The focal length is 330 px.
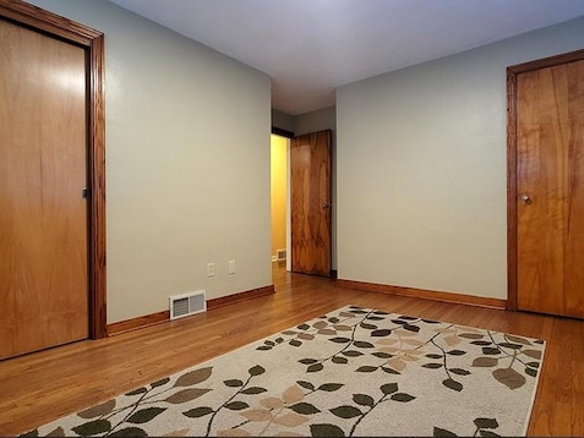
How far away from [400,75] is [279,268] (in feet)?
10.5

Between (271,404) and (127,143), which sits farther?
(127,143)

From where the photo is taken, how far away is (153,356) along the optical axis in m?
1.94

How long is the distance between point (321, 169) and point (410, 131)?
1.52m

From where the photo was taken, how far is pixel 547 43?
2.41 m

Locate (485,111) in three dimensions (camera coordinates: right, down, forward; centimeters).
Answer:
(167, -92, 270)

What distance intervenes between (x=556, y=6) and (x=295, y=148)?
319cm

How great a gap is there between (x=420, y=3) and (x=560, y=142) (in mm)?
1484

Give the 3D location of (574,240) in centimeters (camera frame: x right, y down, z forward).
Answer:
(213, 16, 231)

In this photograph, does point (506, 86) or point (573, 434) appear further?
point (506, 86)

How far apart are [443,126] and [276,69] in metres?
1.72

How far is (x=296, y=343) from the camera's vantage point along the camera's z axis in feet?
6.65

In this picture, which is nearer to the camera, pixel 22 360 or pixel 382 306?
pixel 22 360

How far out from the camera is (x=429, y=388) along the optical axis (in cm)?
142

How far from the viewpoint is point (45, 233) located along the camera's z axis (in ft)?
6.96

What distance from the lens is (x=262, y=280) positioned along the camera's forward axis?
3.37 meters

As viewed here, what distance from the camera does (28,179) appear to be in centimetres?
207

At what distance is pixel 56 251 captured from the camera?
2163 millimetres

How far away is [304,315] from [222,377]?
1.11 m

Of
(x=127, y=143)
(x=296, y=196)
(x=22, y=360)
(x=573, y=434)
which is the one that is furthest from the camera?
(x=296, y=196)

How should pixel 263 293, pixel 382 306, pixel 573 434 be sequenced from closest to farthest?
pixel 573 434
pixel 382 306
pixel 263 293

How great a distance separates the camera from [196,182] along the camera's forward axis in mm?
2822

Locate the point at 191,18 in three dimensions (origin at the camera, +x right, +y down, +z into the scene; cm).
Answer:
(-73, -148, 250)
